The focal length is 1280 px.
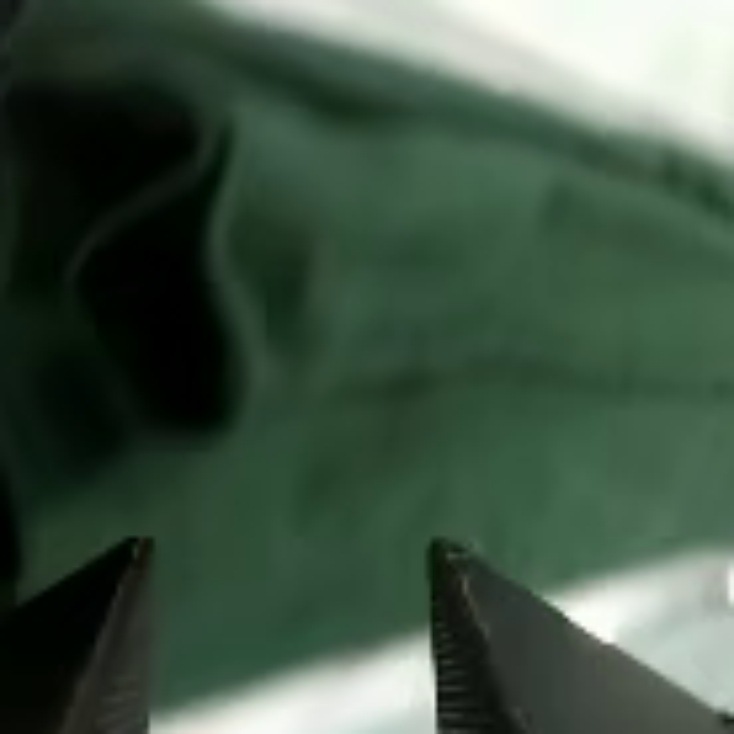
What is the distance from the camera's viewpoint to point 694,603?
50.2 centimetres

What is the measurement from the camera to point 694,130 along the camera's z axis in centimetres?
41.8

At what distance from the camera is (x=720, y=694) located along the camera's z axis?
0.552 meters

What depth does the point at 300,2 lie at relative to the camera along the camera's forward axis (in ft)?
0.822

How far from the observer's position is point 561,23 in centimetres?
33.7

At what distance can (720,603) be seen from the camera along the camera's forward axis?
0.529m

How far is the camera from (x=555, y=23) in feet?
1.098

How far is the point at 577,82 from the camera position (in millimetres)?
348

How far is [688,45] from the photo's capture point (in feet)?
1.329
